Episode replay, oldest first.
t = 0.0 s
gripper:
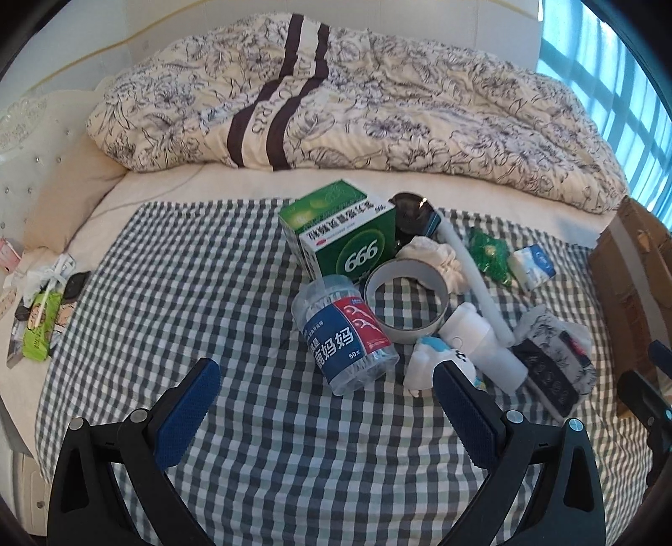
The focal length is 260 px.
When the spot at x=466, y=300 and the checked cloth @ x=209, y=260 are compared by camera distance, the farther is the checked cloth @ x=209, y=260.
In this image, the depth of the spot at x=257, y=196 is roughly 398 millimetres.
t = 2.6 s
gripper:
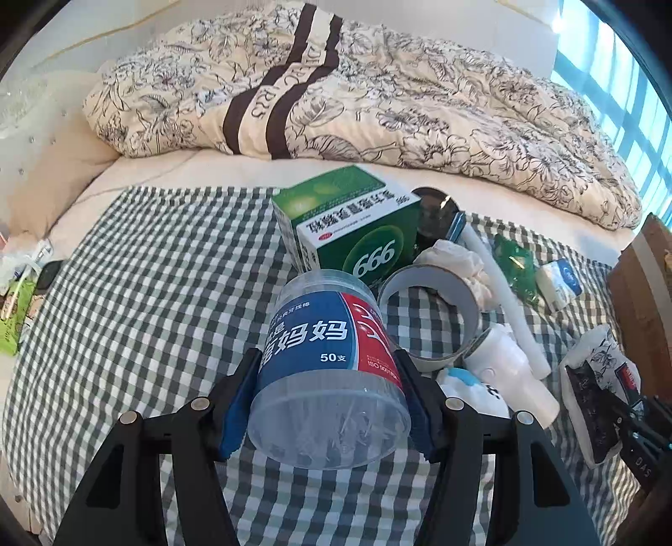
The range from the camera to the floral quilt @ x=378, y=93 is 433 millimetres.
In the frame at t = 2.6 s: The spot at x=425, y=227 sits 229 millimetres from the camera.
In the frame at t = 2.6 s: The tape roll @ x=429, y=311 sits 213 millimetres from the camera.
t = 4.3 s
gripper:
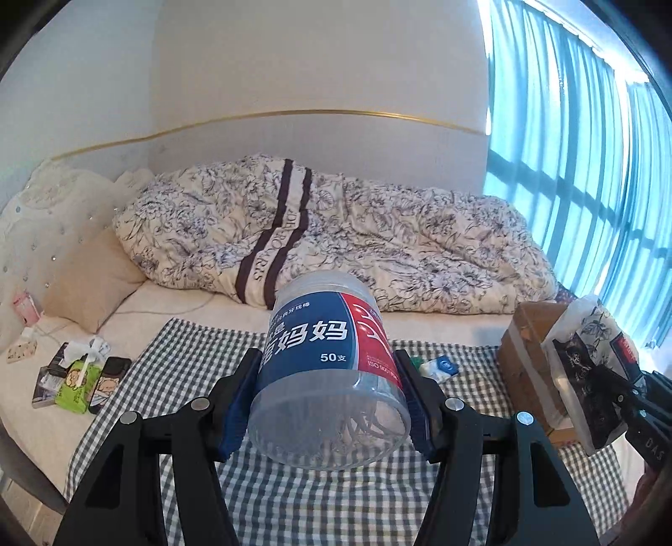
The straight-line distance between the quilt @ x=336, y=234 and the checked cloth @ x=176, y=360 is 654 millimetres.
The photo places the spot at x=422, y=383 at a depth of 86 millimetres.
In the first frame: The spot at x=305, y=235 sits 222 millimetres from the camera.
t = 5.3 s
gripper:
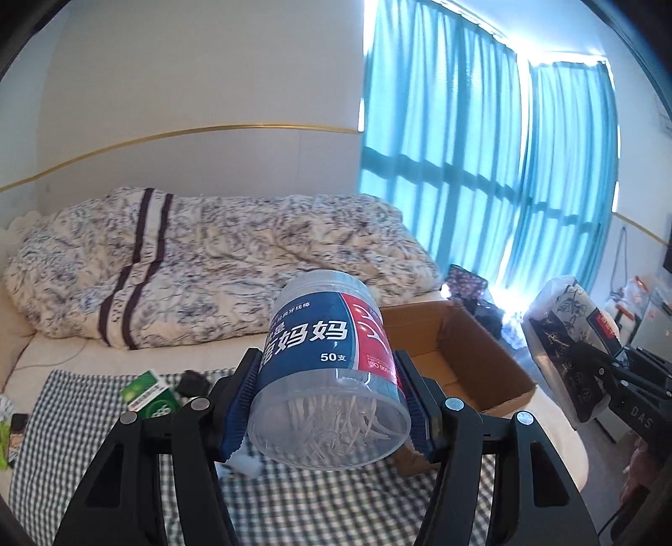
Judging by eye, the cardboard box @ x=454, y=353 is 520 millimetres from the camera.
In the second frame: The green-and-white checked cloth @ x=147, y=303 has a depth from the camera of 217 millimetres.
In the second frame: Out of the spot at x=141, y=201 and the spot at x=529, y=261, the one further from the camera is the spot at x=141, y=201.
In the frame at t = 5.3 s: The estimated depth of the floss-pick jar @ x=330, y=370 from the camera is 77 millimetres.
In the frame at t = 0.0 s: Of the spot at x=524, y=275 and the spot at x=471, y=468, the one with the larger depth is the spot at x=524, y=275.
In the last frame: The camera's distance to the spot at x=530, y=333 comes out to 153 millimetres.
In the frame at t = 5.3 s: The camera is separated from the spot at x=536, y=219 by 1634 millimetres.
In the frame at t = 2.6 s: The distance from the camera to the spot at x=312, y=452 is 84 millimetres.
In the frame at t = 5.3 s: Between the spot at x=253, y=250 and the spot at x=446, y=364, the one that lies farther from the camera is the spot at x=253, y=250.
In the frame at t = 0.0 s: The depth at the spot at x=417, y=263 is 252 millimetres.
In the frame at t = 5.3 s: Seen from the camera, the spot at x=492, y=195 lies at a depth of 1670 millimetres.
